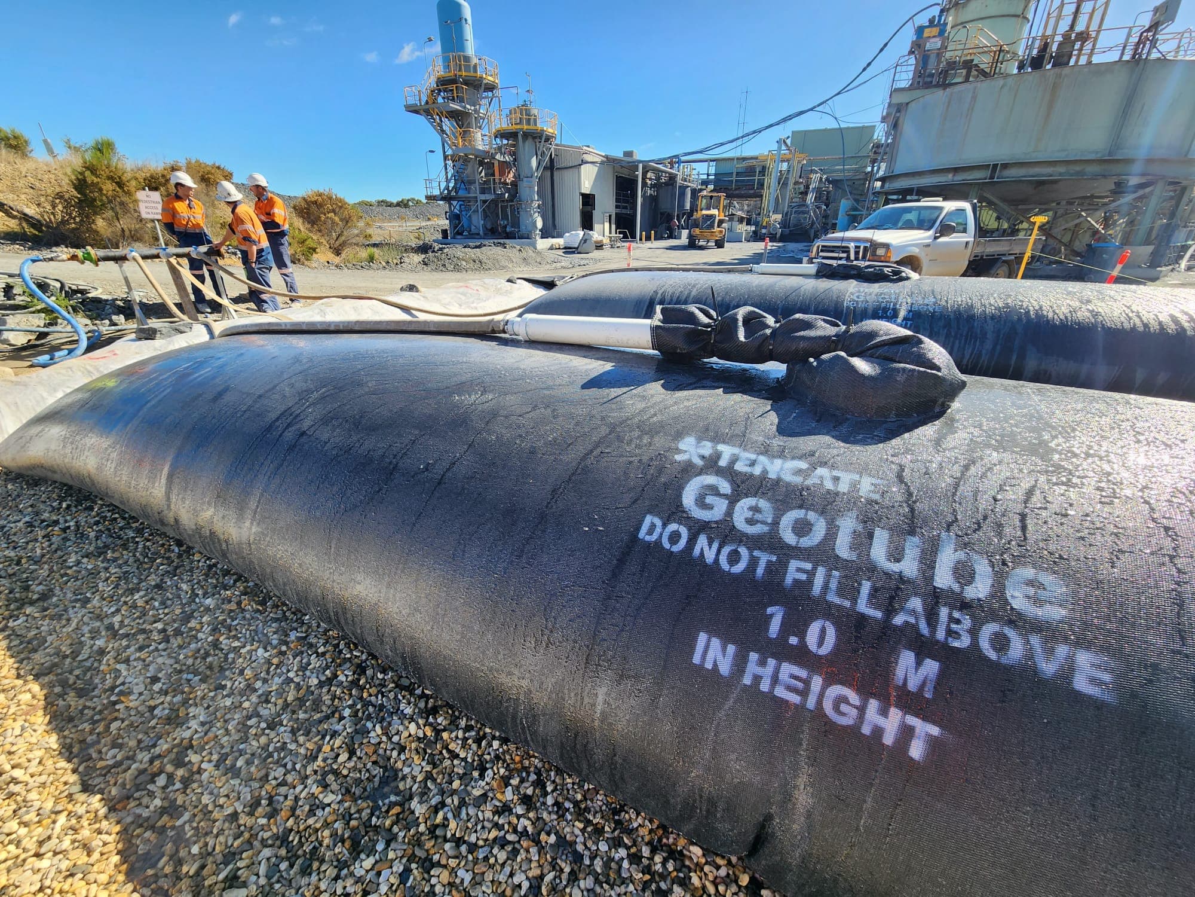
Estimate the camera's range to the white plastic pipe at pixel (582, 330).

Roughly 143.3 inches.

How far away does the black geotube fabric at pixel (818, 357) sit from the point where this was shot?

Roughly 110.7 inches.

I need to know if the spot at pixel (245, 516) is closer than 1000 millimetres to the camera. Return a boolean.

false

